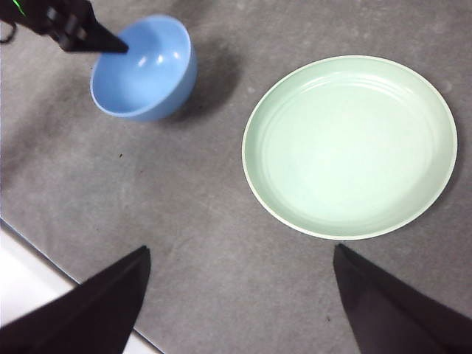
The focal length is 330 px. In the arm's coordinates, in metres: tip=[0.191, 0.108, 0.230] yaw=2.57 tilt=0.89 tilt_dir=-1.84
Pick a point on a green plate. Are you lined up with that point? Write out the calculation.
Green plate: at (349, 143)
Spot straight below the gripper: (319, 309)
Error right in the image ≈ 0.048 m
Error up in the image ≈ 0.159 m
Image right, in the arm's axes = (cos(yaw), sin(yaw)) = (cos(2.57), sin(2.57)) = (-0.841, 0.541)
Image up, in the arm's axes = (-sin(yaw), cos(yaw)) = (-0.541, -0.841)
Move = error right × image right + error up × image up = 0.048 × (-0.841, 0.541) + 0.159 × (-0.541, -0.841) = (-0.126, -0.108) m
Goal = tip + move = (0.191, 0.108) + (-0.126, -0.108) = (0.065, 0.000) m
Distance to move = √((-0.126)² + (-0.108)²) = 0.166 m
Lined up (within 0.02 m)? 0.166 ≥ 0.02, so no
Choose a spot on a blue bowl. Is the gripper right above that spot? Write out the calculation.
Blue bowl: at (143, 84)
Spot straight below the gripper: (319, 309)
Error right in the image ≈ -0.198 m
Error up in the image ≈ 0.277 m
Image right, in the arm's axes = (cos(yaw), sin(yaw)) = (cos(2.57), sin(2.57)) = (-0.841, 0.541)
Image up, in the arm's axes = (-sin(yaw), cos(yaw)) = (-0.541, -0.841)
Move = error right × image right + error up × image up = -0.198 × (-0.841, 0.541) + 0.277 × (-0.541, -0.841) = (0.017, -0.340) m
Goal = tip + move = (0.191, 0.108) + (0.017, -0.340) = (0.208, -0.232) m
Distance to move = √(0.017² + (-0.340)²) = 0.340 m
Lined up (within 0.02 m)? 0.340 ≥ 0.02, so no
